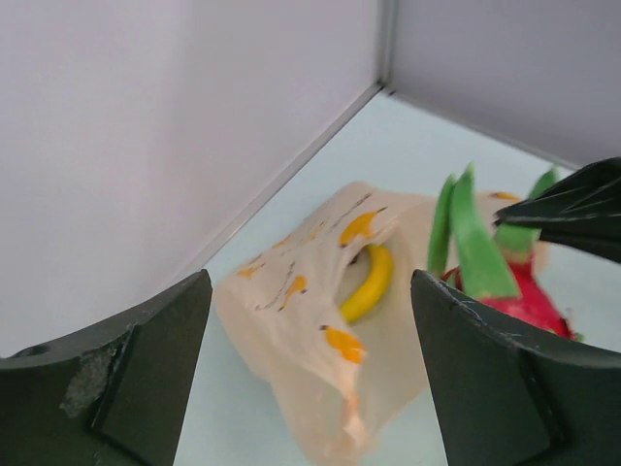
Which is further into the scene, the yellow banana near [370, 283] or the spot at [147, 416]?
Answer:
the yellow banana near [370, 283]
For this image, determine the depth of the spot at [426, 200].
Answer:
50.5 centimeters
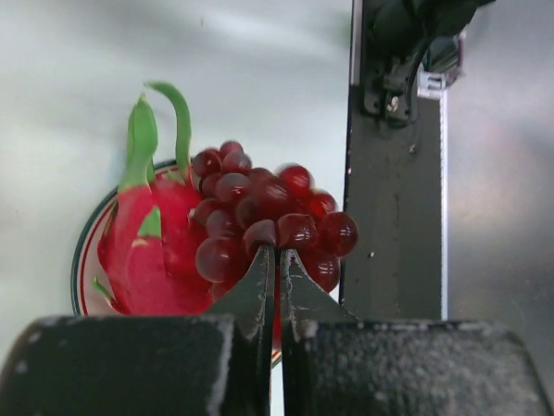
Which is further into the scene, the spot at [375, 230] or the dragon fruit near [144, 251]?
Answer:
the spot at [375, 230]
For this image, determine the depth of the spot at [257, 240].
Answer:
14.7 centimeters
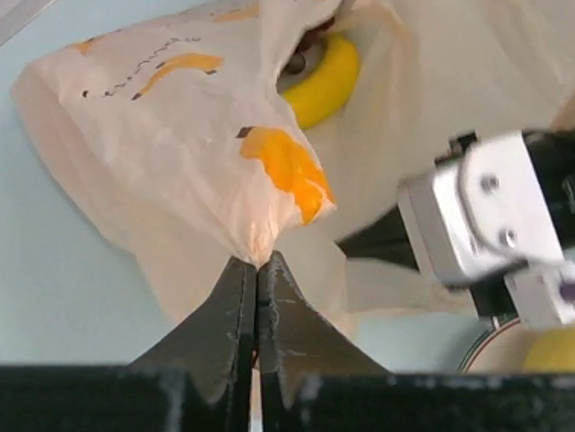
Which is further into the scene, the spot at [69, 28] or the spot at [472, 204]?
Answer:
the spot at [69, 28]
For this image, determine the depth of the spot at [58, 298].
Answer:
45.3 centimeters
